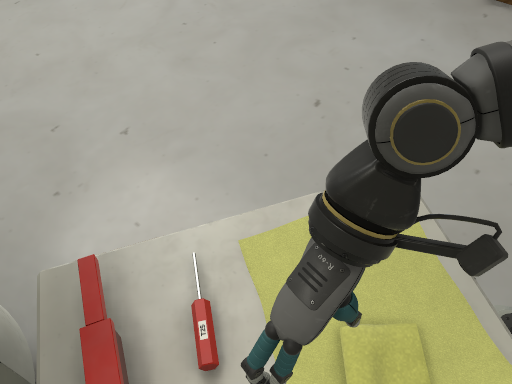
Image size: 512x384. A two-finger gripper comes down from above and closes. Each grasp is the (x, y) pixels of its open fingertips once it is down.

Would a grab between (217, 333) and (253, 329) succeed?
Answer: No

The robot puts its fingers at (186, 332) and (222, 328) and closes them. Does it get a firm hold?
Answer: Yes

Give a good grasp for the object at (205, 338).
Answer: [[187, 339], [223, 331]]

